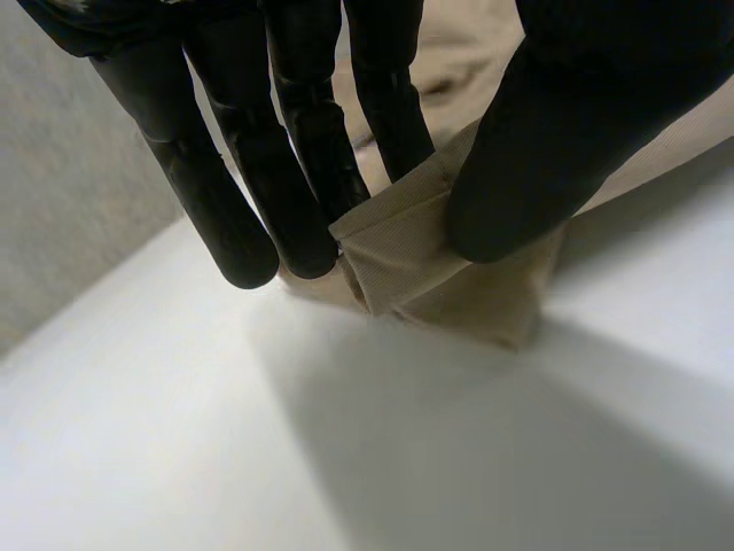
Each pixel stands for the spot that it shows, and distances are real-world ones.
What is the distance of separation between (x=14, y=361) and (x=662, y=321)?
0.63m

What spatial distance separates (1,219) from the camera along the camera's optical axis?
52.1cm

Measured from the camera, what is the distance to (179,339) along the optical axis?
36.9 centimetres

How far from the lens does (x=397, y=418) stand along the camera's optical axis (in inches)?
8.90

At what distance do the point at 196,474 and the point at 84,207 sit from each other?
43.9cm

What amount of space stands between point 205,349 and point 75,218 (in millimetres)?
344

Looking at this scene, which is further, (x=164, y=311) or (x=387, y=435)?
(x=164, y=311)

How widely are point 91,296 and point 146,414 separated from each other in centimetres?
30.6

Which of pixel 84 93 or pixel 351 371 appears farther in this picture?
pixel 84 93

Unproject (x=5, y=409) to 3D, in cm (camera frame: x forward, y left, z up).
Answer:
(42.6, 34.7, -12.4)

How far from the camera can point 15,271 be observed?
0.54 metres

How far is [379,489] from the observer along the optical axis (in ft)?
0.67

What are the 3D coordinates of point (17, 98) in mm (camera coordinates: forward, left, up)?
(498, 391, 202)

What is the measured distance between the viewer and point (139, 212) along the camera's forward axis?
583mm

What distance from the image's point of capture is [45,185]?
1.741 feet

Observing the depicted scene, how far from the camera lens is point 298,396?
26.8 centimetres

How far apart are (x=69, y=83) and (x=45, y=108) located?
1.56 inches

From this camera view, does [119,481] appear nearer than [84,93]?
Yes

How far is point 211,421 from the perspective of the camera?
284 mm

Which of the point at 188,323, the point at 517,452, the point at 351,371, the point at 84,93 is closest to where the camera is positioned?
the point at 517,452

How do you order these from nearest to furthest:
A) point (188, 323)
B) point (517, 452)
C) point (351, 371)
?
1. point (517, 452)
2. point (351, 371)
3. point (188, 323)

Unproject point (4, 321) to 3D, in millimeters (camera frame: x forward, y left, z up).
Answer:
(549, 448, -53)

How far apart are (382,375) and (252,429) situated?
8.4 cm
